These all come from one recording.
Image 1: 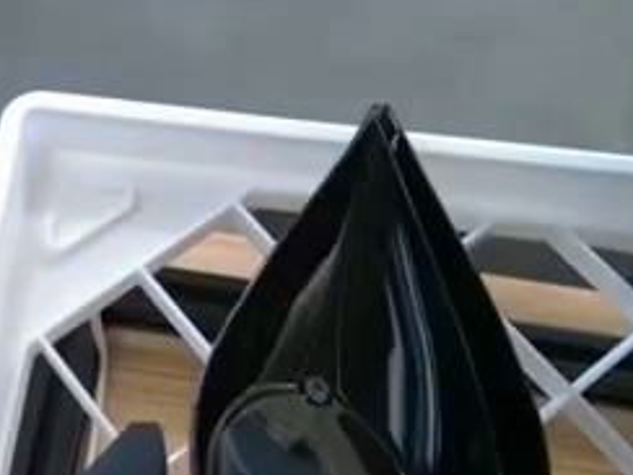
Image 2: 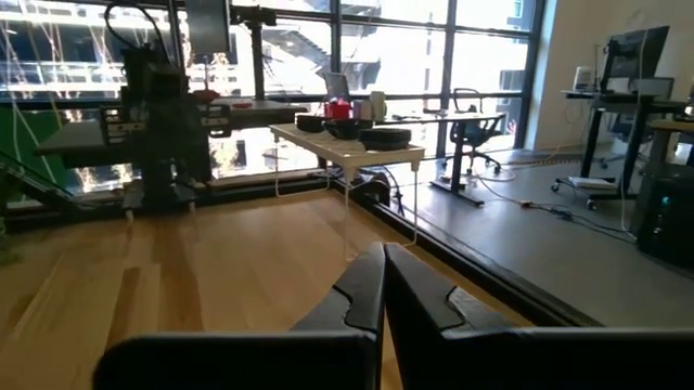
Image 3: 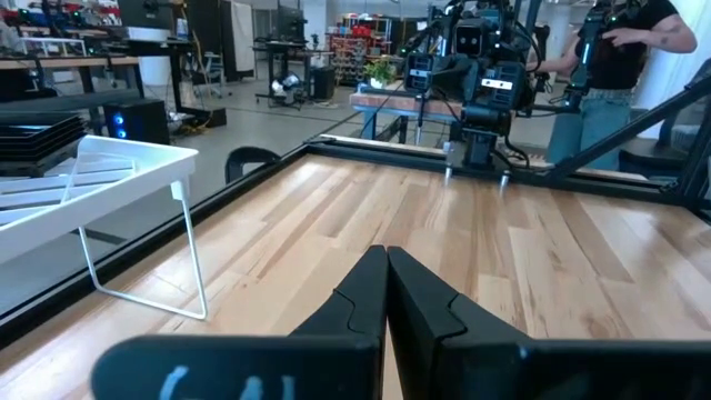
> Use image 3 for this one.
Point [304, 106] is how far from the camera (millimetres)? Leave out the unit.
5032
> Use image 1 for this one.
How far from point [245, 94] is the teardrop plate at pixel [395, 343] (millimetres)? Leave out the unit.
1157
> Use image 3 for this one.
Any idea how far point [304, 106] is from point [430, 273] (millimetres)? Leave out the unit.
5193
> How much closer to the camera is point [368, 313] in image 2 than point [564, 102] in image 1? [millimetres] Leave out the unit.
1297
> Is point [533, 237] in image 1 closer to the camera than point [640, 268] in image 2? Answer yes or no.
Yes
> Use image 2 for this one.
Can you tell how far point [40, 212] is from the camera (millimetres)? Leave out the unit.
615
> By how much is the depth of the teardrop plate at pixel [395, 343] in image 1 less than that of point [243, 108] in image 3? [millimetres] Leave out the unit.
4855
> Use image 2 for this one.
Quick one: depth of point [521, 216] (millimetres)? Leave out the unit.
2928
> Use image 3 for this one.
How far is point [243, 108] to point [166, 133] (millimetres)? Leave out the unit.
1636
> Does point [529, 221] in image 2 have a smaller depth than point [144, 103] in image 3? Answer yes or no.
Yes
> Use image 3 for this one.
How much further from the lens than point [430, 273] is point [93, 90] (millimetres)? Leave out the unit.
3375
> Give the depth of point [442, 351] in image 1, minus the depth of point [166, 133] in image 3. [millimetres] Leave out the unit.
-3381
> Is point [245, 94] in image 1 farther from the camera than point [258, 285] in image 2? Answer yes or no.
Yes
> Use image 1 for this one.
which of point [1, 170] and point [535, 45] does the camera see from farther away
point [535, 45]
